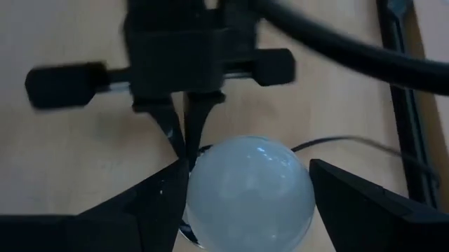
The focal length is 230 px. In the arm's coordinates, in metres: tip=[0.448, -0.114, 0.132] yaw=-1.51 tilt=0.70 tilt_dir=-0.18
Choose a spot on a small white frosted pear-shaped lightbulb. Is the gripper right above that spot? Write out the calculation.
Small white frosted pear-shaped lightbulb: at (250, 189)
Spot straight below the gripper: (249, 165)
Gap right in the picture ≈ -0.004 m
Gap up in the picture ≈ -0.012 m
Picture right, in the arm's axes = (cos(yaw), sin(yaw)) = (cos(-1.51), sin(-1.51)) = (0.061, -0.998)
Picture up, in the arm's axes = (-sin(yaw), cos(yaw)) = (0.998, 0.061)
Move = gap right × picture right + gap up × picture up = -0.004 × (0.061, -0.998) + (-0.012) × (0.998, 0.061) = (-0.012, 0.003) m
Goal = tip + move = (0.448, -0.114) + (-0.012, 0.003) = (0.436, -0.111) m
Length of the move = √((-0.012)² + 0.003²) = 0.012 m
Lined up (within 0.02 m)? 0.012 < 0.02, so yes
